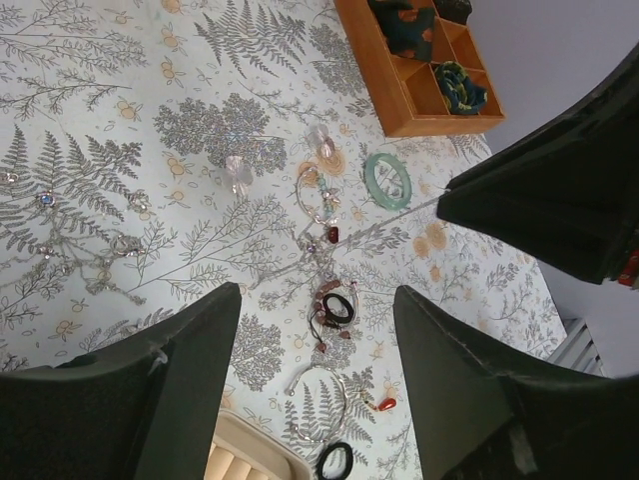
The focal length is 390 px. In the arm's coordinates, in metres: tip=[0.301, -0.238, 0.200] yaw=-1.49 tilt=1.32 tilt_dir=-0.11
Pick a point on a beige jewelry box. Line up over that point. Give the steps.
Beige jewelry box: pixel (243, 454)
Going straight down, the gripper lands at: (169, 345)
Gap right in the image ≈ 0.055 m
Gap up in the image ≈ -0.075 m
Image right, in the arm's axes = (cos(yaw), sin(yaw)) = (cos(-1.49), sin(-1.49)) = (0.081, -0.997)
Image up, in the arm's axes = (-sin(yaw), cos(yaw)) = (0.997, 0.081)
Move = gap right * image right + gap up * image up = 0.055 * (0.081, -0.997) + (-0.075) * (0.997, 0.081) = (-0.070, -0.061) m
Target = tip + move = (0.301, -0.238) + (-0.070, -0.061) = (0.231, -0.299) m
Distance to move = sqrt((-0.070)^2 + (-0.061)^2) = 0.093 m
Lined up to begin with (within 0.02 m)? 0.093 >= 0.02, so no
